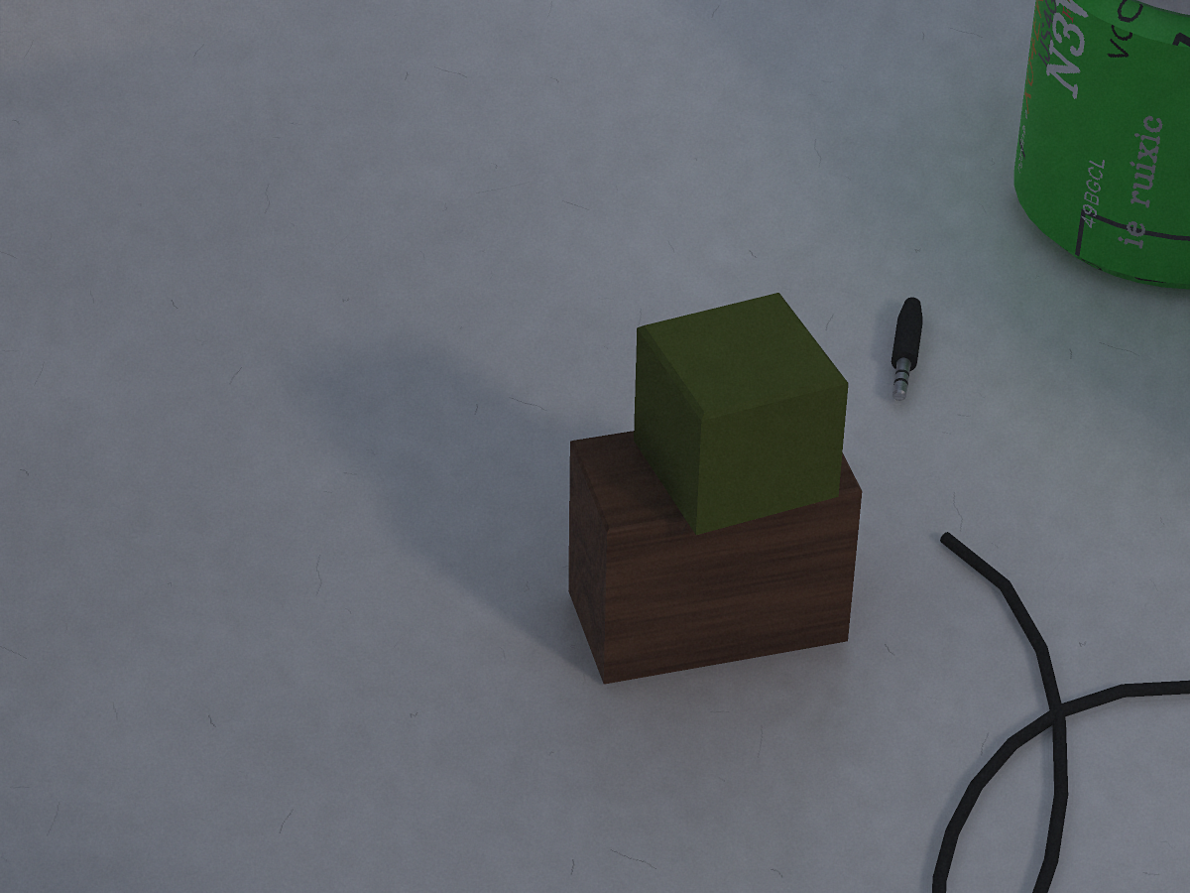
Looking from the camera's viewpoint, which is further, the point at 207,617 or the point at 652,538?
the point at 207,617

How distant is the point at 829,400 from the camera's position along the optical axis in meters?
0.614

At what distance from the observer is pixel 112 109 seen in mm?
829

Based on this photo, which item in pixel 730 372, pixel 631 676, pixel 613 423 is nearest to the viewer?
pixel 730 372

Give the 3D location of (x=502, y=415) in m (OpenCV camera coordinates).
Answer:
(-0.023, -0.008, 0.727)

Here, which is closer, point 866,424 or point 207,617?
point 207,617

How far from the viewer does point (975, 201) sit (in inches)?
31.50

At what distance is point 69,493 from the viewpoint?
703mm

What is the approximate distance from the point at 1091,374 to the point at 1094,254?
0.040 metres

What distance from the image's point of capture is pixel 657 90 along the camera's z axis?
0.840 m

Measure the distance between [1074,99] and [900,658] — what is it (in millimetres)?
168

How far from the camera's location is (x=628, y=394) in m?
0.734

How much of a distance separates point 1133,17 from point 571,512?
194mm

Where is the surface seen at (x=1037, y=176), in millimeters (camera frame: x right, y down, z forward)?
(116, -71, 774)

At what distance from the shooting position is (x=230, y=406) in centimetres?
72.9

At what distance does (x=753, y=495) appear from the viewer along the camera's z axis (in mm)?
622

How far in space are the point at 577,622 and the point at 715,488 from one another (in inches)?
2.72

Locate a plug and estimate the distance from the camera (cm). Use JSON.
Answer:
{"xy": [906, 345], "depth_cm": 74.0}
